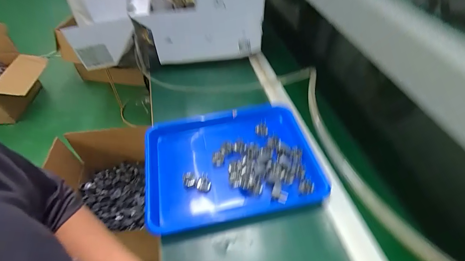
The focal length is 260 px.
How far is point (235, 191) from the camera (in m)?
0.502
